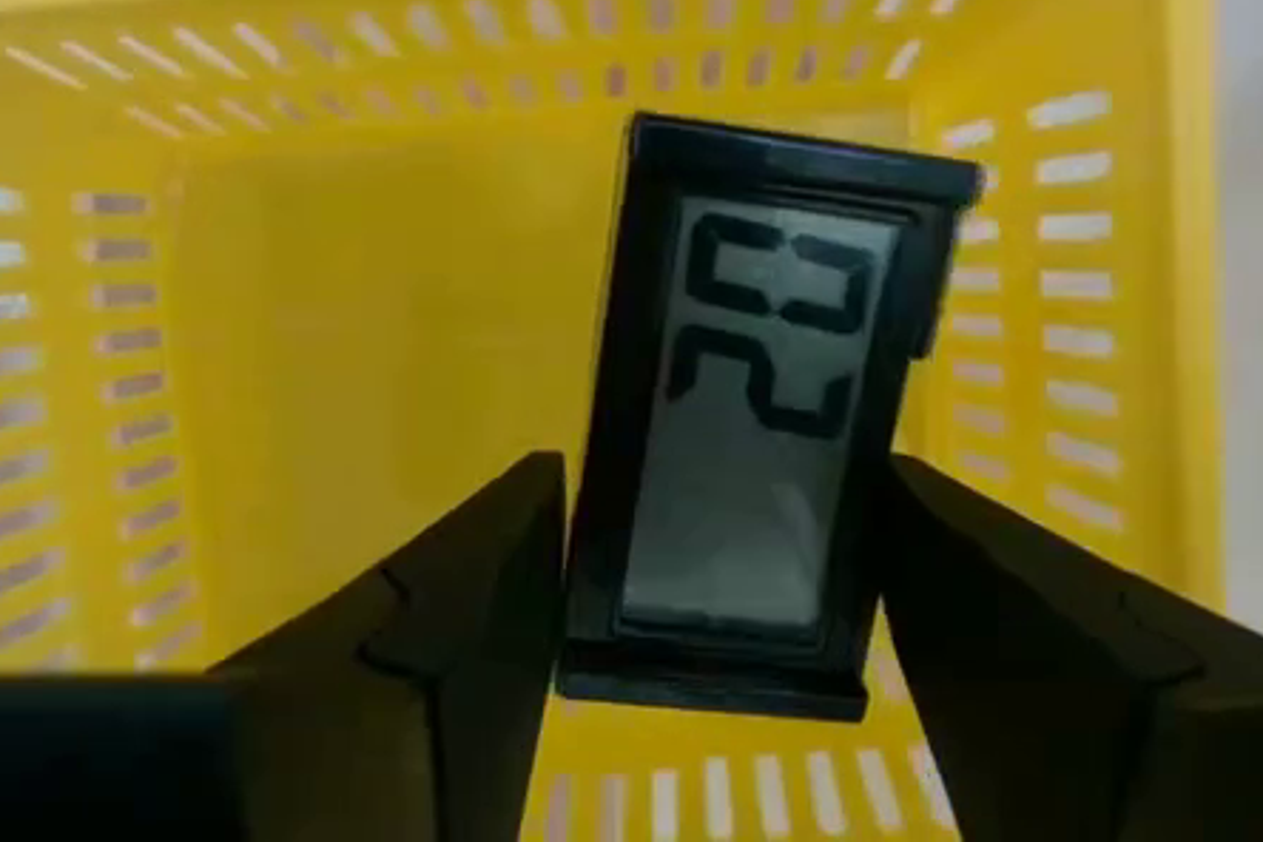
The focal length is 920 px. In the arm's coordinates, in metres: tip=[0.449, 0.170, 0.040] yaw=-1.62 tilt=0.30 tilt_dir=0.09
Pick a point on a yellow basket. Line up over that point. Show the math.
Yellow basket: pixel (200, 186)
Spot straight below the gripper: (727, 493)
Error right in the image ~ -0.084 m
Error up in the image ~ 0.040 m
Image right, in the arm's axes = (cos(yaw), sin(yaw)) = (cos(-1.62), sin(-1.62)) = (-0.049, -0.999)
Image up, in the arm's axes = (-sin(yaw), cos(yaw)) = (0.999, -0.049)
Move = error right * image right + error up * image up = -0.084 * (-0.049, -0.999) + 0.040 * (0.999, -0.049) = (0.044, 0.082) m
New position = tip + move = (0.449, 0.170) + (0.044, 0.082) = (0.493, 0.252) m
Length of the move = sqrt(0.044**2 + 0.082**2) = 0.093 m
Lined up before the move (within 0.02 m)? 0.093 >= 0.02, so no
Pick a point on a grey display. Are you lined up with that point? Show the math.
Grey display: pixel (777, 268)
Spot straight below the gripper: (727, 493)
Error right in the image ~ 0.004 m
Error up in the image ~ 0.026 m
Image right, in the arm's axes = (cos(yaw), sin(yaw)) = (cos(-1.62), sin(-1.62)) = (-0.049, -0.999)
Image up, in the arm's axes = (-sin(yaw), cos(yaw)) = (0.999, -0.049)
Move = error right * image right + error up * image up = 0.004 * (-0.049, -0.999) + 0.026 * (0.999, -0.049) = (0.026, -0.005) m
New position = tip + move = (0.449, 0.170) + (0.026, -0.005) = (0.475, 0.165) m
Length of the move = sqrt(0.026**2 + (-0.005)**2) = 0.026 m
Lined up (within 0.02 m)? 0.026 >= 0.02, so no
